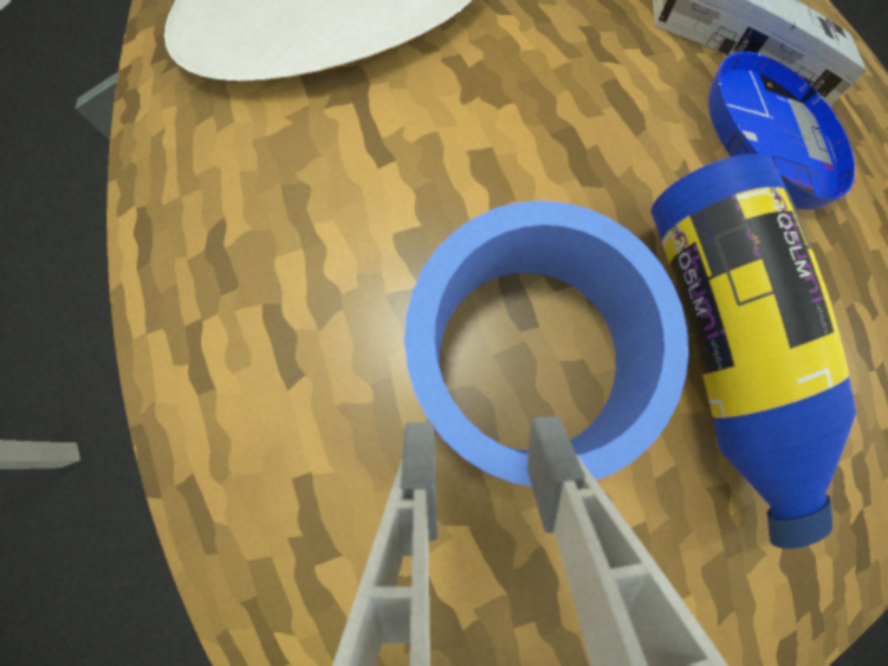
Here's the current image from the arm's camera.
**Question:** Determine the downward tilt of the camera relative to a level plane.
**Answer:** 78°.

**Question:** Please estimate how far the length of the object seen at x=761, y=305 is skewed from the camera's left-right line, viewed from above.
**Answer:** 78°.

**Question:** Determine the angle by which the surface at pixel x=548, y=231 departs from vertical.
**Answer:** 2°.

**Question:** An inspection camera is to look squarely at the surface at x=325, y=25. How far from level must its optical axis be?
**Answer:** 90°.

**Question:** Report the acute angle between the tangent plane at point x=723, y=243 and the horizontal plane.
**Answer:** 49°.

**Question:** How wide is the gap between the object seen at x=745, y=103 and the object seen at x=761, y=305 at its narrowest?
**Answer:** 3 cm.

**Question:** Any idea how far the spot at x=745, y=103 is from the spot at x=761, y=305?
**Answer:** 17 cm.

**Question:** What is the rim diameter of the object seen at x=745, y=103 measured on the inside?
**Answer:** 11 cm.

